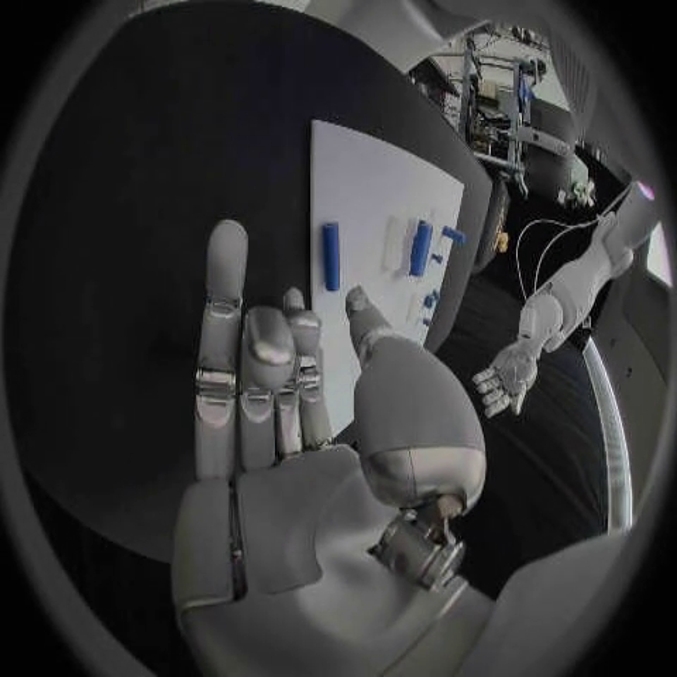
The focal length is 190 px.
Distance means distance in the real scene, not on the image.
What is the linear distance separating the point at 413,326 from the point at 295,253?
1.049 feet

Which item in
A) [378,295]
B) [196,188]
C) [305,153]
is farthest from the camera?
[378,295]

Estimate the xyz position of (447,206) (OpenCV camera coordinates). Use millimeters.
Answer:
(217, -199, 289)

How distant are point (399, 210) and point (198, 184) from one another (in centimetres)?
21.5

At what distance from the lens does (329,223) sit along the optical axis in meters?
0.15

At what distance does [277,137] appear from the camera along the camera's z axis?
0.331 ft

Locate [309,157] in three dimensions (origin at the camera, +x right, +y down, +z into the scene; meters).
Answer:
(-0.019, -0.113, 0.122)

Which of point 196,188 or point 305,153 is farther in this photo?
point 305,153

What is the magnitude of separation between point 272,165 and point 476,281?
3180mm

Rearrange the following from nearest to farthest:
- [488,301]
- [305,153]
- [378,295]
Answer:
1. [305,153]
2. [378,295]
3. [488,301]

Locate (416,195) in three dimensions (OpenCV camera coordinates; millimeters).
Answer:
(114, -156, 217)

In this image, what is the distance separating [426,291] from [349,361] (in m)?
0.22

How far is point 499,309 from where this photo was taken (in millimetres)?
1893

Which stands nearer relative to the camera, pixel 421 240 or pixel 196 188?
pixel 196 188

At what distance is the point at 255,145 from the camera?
0.10 meters

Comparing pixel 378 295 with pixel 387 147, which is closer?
pixel 387 147

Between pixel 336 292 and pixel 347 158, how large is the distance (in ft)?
0.35

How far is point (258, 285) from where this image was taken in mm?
145

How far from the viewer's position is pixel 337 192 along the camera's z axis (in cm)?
14.8

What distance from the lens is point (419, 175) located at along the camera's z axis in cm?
20.4

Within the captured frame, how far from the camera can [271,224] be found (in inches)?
5.12

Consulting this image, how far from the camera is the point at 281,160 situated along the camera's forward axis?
11.1 cm

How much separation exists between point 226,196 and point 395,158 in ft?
0.58
